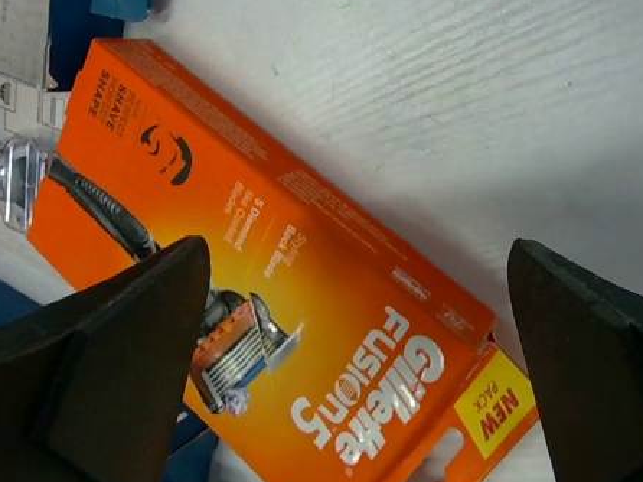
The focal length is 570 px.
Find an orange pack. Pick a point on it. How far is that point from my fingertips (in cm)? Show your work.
Where the fingertips would meet: at (347, 241), depth ~ 14.9 cm
Orange pack: at (343, 358), depth ~ 18.2 cm
Forward = object depth - fingertip depth = 18.2 - 14.9 = 3.3 cm
Right of the fingertips ~ -0.2 cm
Down from the fingertips ~ 4.2 cm
Distance = sqrt(forward**2 + right**2 + down**2) = sqrt(3.3**2 + (-0.2)**2 + 4.2**2) = 5.3 cm
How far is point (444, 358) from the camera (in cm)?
16.5
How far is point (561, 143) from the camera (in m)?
0.165
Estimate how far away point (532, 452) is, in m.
0.185
